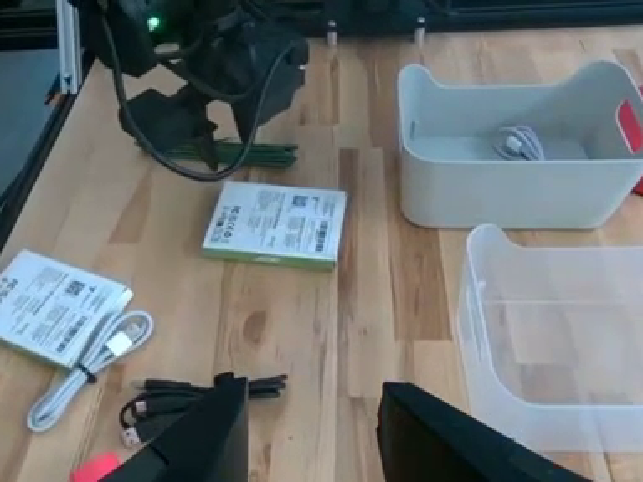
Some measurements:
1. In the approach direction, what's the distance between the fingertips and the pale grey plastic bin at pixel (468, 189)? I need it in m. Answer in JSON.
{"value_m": 0.347}
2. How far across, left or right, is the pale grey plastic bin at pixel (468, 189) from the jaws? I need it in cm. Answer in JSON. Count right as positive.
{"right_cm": 15.1}
